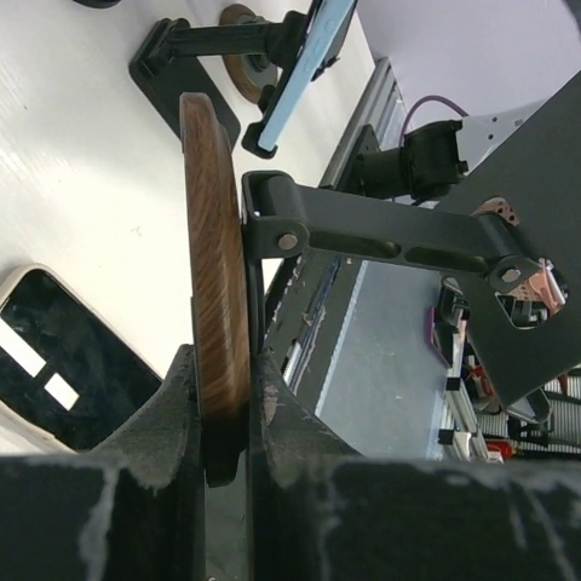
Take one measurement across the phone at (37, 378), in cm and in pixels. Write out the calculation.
True span ≈ 7.4 cm
Edge pixels: (4, 413), (98, 317)
Apparent span = √((98 - 4)² + (413 - 317)²) = 134 px
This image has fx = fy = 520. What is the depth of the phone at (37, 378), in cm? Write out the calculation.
Depth = focal length · true span / apparent span = 520 · 7.4 / 134 = 28.7 cm
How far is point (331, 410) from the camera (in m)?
0.567
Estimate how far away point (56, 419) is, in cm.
28.3
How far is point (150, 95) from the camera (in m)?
0.380
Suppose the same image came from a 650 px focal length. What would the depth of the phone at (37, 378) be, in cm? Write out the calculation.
Depth = focal length · true span / apparent span = 650 · 7.4 / 134 = 35.9 cm
